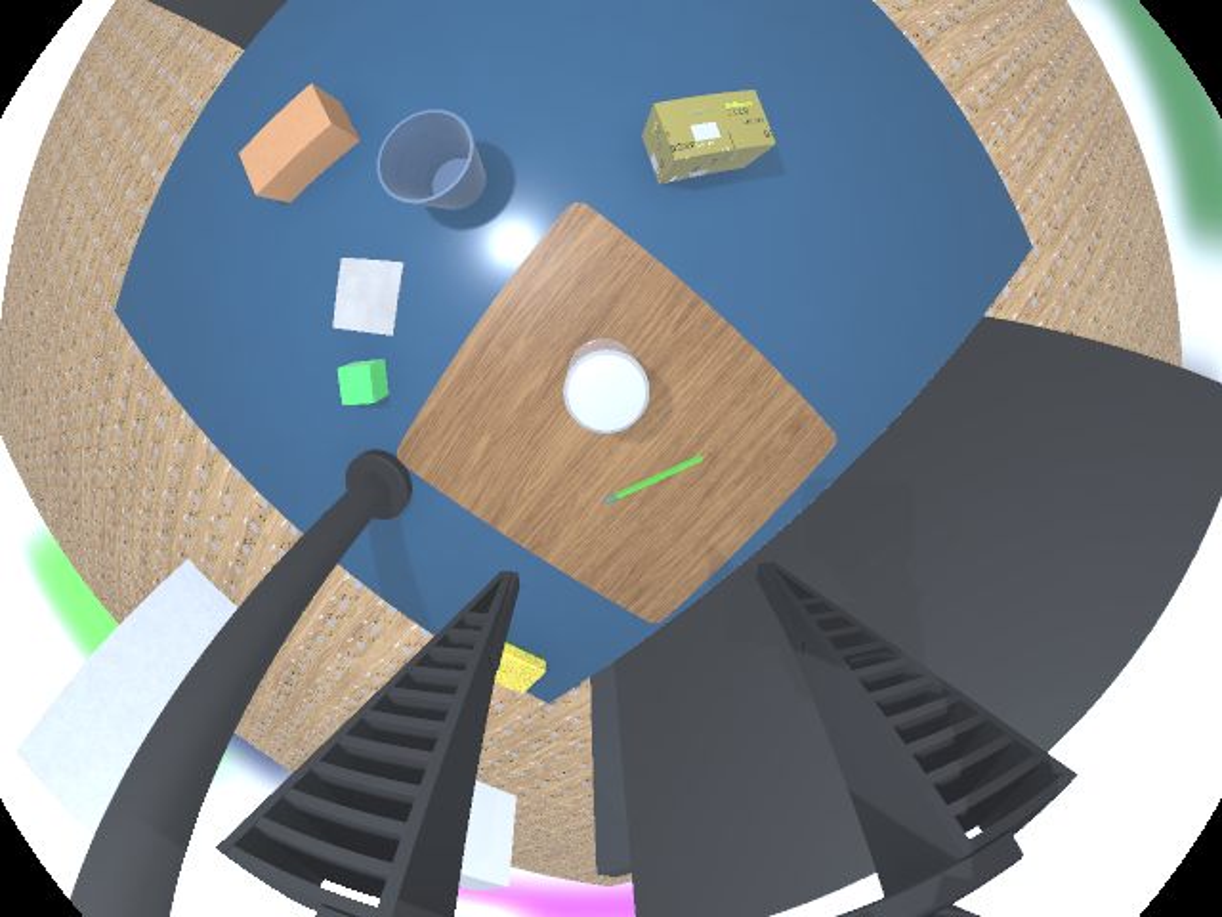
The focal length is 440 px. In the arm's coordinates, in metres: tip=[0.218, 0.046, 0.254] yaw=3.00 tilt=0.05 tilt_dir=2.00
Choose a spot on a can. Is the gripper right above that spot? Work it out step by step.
Can: pixel (606, 386)
Going straight down, the gripper lands at: (605, 387)
Gap right in the image ≈ 0.001 m
Gap up in the image ≈ 0.001 m
Image right, in the arm's axes = (cos(yaw), sin(yaw)) = (cos(3.00), sin(3.00)) = (-0.990, 0.141)
Image up, in the arm's axes = (-sin(yaw), cos(yaw)) = (-0.141, -0.990)
Move = gap right × image right + gap up × image up = 0.001 × (-0.990, 0.141) + 0.001 × (-0.141, -0.990) = (-0.001, -0.001) m
Target = tip + move = (0.218, 0.046) + (-0.001, -0.001) = (0.217, 0.045) m
Distance to move = √((-0.001)² + (-0.001)²) = 0.001 m
Lined up (within 0.02 m)? 0.001 < 0.02, so yes
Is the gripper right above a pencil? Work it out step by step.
Pencil: pixel (655, 478)
Going straight down, the gripper lands at: (605, 387)
Gap right in the image ≈ 0.061 m
Gap up in the image ≈ -0.131 m
Image right, in the arm's axes = (cos(yaw), sin(yaw)) = (cos(3.00), sin(3.00)) = (-0.990, 0.141)
Image up, in the arm's axes = (-sin(yaw), cos(yaw)) = (-0.141, -0.990)
Move = gap right × image right + gap up × image up = 0.061 × (-0.990, 0.141) + (-0.131) × (-0.141, -0.990) = (-0.042, 0.138) m
Target = tip + move = (0.218, 0.046) + (-0.042, 0.138) = (0.176, 0.184) m
Distance to move = √((-0.042)² + 0.138²) = 0.144 m
Lined up (within 0.02 m)? 0.144 ≥ 0.02, so no
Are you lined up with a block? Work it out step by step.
Block: pixel (363, 383)
Going straight down, the gripper lands at: (605, 387)
Gap right in the image ≈ -0.260 m
Gap up in the image ≈ 0.006 m
Image right, in the arm's axes = (cos(yaw), sin(yaw)) = (cos(3.00), sin(3.00)) = (-0.990, 0.141)
Image up, in the arm's axes = (-sin(yaw), cos(yaw)) = (-0.141, -0.990)
Move = gap right × image right + gap up × image up = -0.260 × (-0.990, 0.141) + 0.006 × (-0.141, -0.990) = (0.257, -0.043) m
Target = tip + move = (0.218, 0.046) + (0.257, -0.043) = (0.475, 0.003) m
Distance to move = √(0.257² + (-0.043)²) = 0.261 m
Lined up (within 0.02 m)? 0.261 ≥ 0.02, so no
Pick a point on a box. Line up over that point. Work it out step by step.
Box: pixel (705, 134)
Going straight down, the gripper lands at: (605, 387)
Gap right in the image ≈ 0.091 m
Gap up in the image ≈ 0.230 m
Image right, in the arm's axes = (cos(yaw), sin(yaw)) = (cos(3.00), sin(3.00)) = (-0.990, 0.141)
Image up, in the arm's axes = (-sin(yaw), cos(yaw)) = (-0.141, -0.990)
Move = gap right × image right + gap up × image up = 0.091 × (-0.990, 0.141) + 0.230 × (-0.141, -0.990) = (-0.123, -0.215) m
Target = tip + move = (0.218, 0.046) + (-0.123, -0.215) = (0.095, -0.169) m
Distance to move = √((-0.123)² + (-0.215)²) = 0.248 m
Lined up before moving (within 0.02 m)? 0.248 ≥ 0.02, so no
